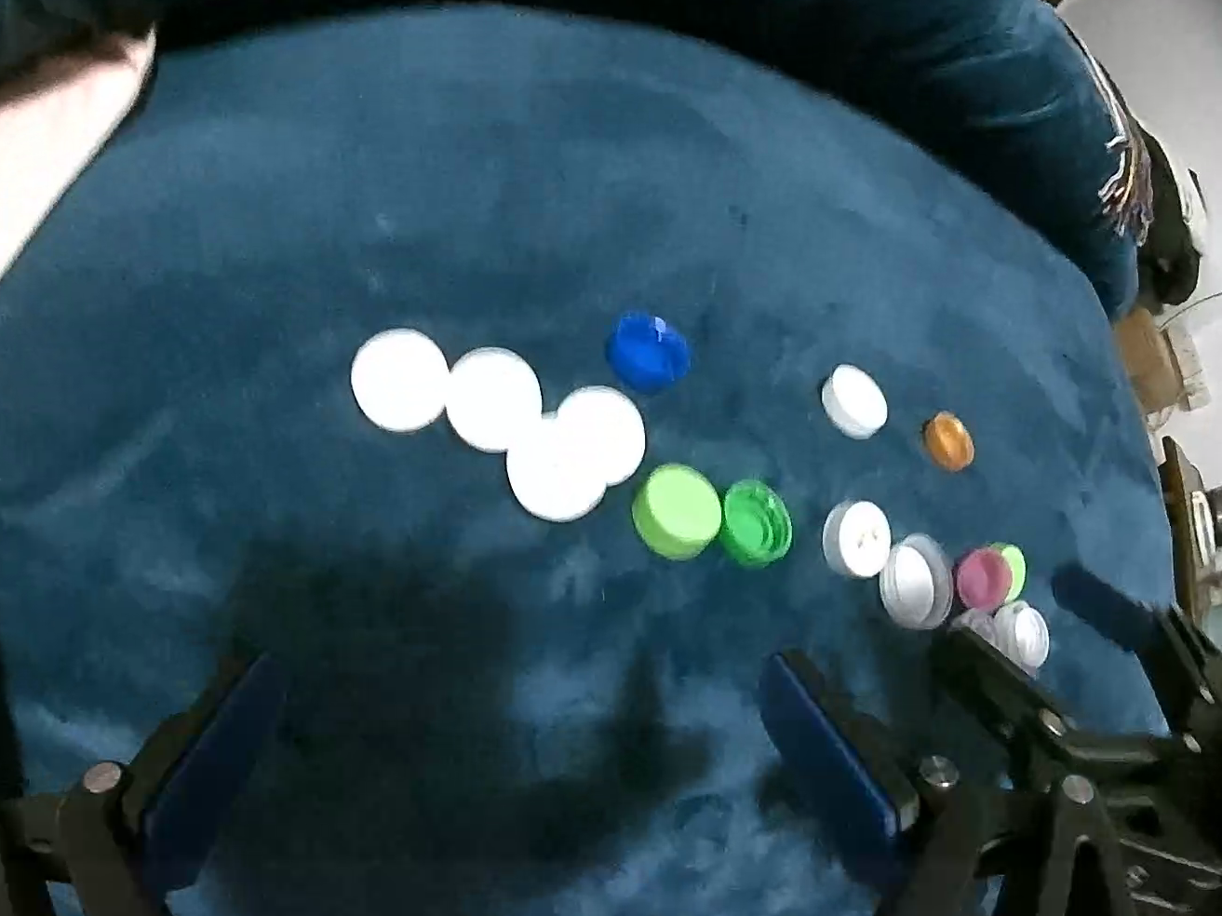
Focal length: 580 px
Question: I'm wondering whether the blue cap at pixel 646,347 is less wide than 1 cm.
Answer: No

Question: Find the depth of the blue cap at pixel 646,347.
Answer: About 20.5 cm

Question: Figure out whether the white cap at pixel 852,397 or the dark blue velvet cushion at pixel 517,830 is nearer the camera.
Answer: The dark blue velvet cushion

